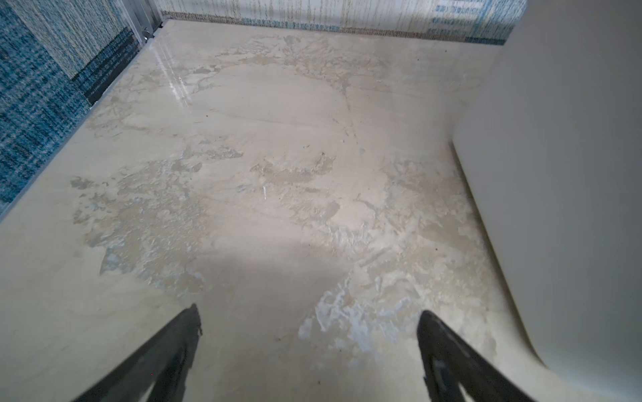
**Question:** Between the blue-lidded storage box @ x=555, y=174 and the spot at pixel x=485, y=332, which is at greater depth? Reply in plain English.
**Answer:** the spot at pixel x=485, y=332

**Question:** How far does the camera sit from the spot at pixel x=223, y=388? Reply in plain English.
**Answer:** 0.12 m from the camera.

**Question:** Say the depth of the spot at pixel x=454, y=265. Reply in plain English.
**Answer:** About 0.16 m from the camera.

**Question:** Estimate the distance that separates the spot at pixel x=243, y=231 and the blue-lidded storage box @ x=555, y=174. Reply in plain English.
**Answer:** Around 0.19 m.

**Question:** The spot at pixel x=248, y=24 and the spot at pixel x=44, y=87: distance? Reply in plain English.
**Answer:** Approximately 0.25 m.

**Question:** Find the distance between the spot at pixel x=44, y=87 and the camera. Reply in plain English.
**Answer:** It's about 0.24 m away.

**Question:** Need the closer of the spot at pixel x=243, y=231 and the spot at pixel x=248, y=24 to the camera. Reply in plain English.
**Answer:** The spot at pixel x=243, y=231.

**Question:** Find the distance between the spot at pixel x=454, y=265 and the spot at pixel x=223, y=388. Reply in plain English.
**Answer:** Approximately 0.16 m.

